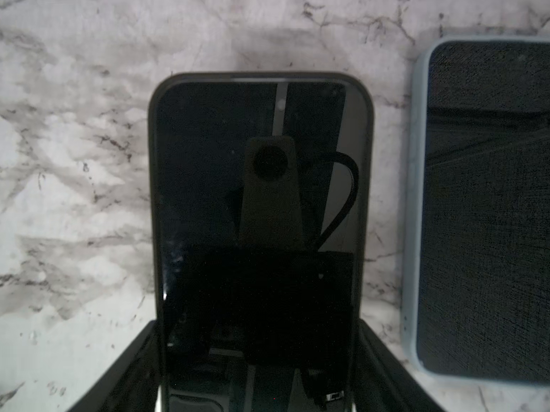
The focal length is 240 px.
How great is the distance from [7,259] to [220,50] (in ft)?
0.497

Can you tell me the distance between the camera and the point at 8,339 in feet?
0.376

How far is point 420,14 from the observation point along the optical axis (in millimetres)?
128

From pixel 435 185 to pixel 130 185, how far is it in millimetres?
151

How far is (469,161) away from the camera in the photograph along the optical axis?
4.67 inches

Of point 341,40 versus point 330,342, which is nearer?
point 330,342

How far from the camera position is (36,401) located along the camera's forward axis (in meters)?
0.115

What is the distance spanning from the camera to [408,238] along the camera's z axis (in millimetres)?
124

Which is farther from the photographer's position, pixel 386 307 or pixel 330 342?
pixel 386 307

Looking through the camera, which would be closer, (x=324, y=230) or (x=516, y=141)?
(x=324, y=230)

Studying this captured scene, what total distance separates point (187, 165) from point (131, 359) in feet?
0.194

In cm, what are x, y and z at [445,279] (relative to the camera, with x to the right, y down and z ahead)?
(7.9, 3.2, 11.9)

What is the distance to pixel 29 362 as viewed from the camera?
115 millimetres

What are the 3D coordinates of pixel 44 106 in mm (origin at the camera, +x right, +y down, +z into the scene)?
(-124, -50, 116)

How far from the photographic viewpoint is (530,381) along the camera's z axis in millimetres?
120

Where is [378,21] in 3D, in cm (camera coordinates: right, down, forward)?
(5.3, -9.0, 12.6)

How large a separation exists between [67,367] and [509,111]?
0.808ft

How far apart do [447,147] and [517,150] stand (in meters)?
0.031

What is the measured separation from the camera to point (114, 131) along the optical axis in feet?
0.389

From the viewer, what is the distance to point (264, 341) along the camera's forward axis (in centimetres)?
8.5

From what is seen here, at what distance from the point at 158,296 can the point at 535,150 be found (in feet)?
0.573
